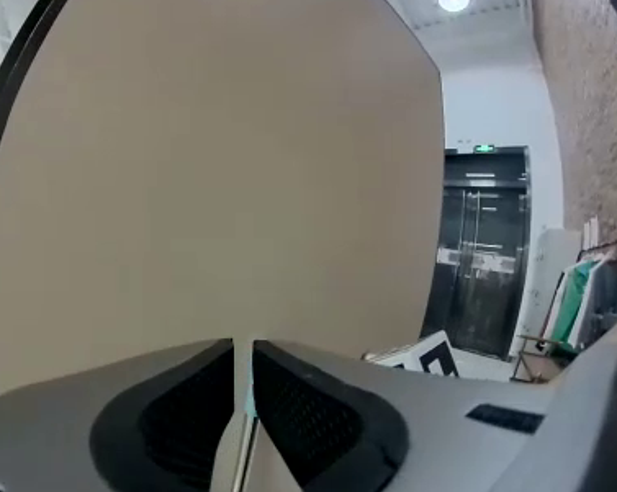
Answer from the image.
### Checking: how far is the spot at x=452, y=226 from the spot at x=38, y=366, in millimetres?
About 4954 mm.

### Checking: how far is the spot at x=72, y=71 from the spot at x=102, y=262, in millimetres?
About 183 mm.

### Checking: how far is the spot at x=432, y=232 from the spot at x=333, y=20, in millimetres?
About 559 mm.

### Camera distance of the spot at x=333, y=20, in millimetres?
About 336 mm.

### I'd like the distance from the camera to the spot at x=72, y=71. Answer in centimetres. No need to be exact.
About 12 cm.

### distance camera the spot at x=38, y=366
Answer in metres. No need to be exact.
About 0.14 m.

